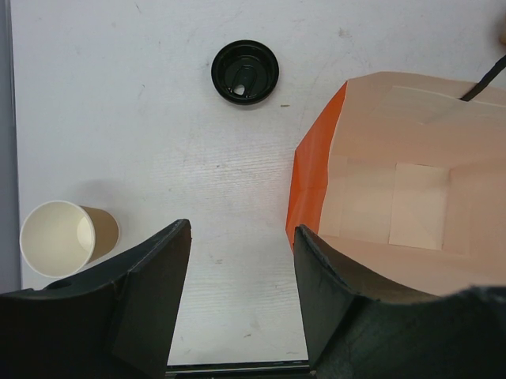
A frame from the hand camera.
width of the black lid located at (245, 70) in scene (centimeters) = 9
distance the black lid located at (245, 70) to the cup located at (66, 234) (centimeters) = 33
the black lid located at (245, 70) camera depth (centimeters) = 43
